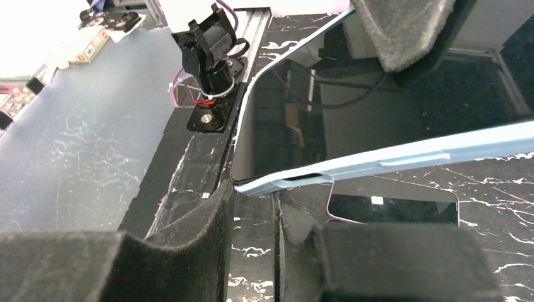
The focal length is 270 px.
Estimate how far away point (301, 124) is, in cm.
11.1
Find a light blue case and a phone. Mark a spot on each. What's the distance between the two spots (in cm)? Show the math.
Light blue case: at (503, 141), depth ≈ 5.6 cm
Phone: at (369, 199), depth ≈ 34.8 cm
Offset in the image plane ≈ 10.2 cm
Depth offset = 34.8 - 5.6 = 29.2 cm
Straight-line distance = √(offset in the image plane² + depth offset²) = √(10.2² + 29.2²) = 30.9 cm
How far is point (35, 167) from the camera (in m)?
0.484
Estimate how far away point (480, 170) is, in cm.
34.8
